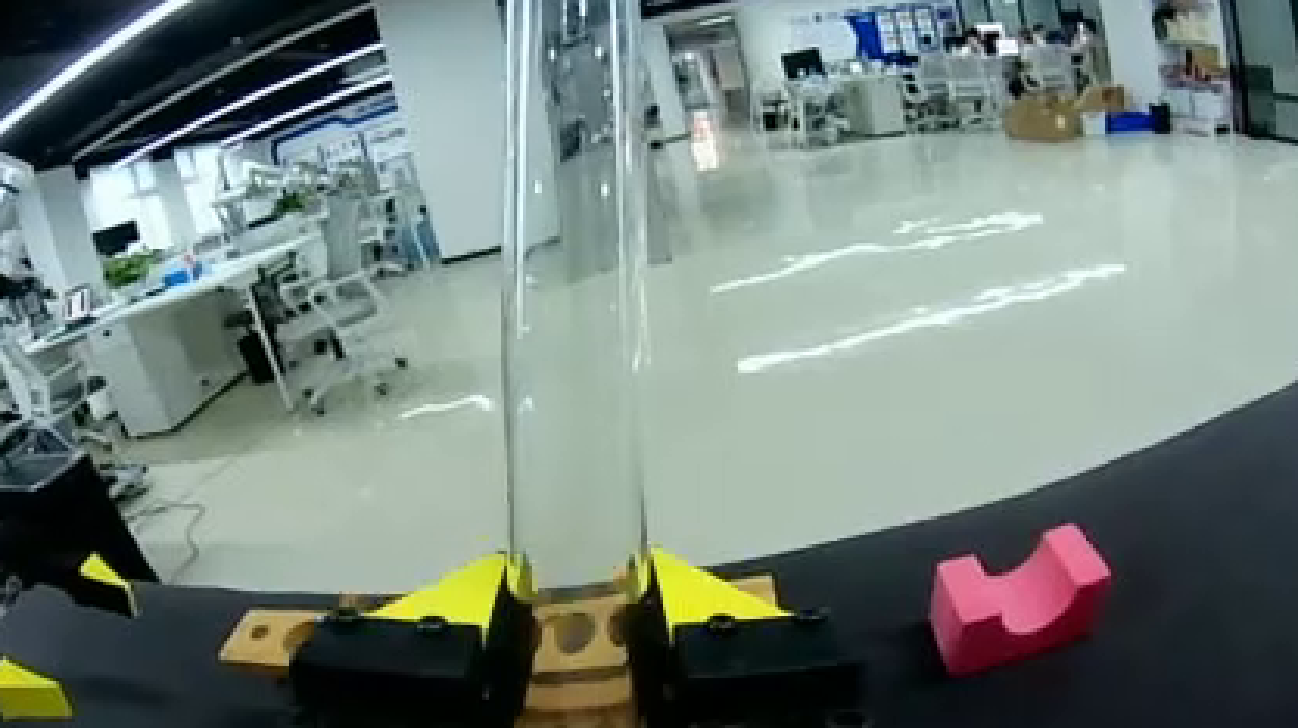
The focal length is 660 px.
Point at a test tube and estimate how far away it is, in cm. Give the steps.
Location: (571, 309)
Edge pixels: (508, 446), (639, 446)
Apparent size = 639 - 508 = 131 px
Real size ≈ 1.9 cm
Distance from the camera = focal length · real size / apparent size = 660 · 1.9 / 131 = 9.6 cm
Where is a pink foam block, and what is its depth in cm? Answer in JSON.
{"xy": [988, 620], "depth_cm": 21.8}
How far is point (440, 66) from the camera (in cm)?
474.0
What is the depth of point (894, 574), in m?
0.307
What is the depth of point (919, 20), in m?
5.321
